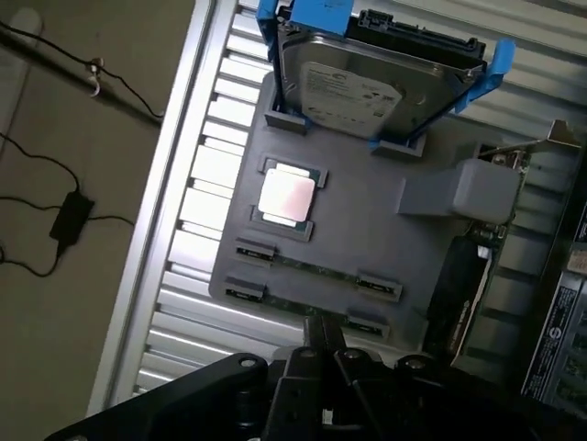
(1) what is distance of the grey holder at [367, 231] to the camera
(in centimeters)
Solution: 31.6 cm
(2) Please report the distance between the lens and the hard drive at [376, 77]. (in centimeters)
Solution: 18.9 cm
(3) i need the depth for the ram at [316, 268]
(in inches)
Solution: 12.5 in
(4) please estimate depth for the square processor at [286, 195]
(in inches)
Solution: 11.9 in
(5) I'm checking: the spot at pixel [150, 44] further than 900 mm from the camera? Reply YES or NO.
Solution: YES
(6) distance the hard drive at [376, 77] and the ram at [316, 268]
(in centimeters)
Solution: 17.5 cm
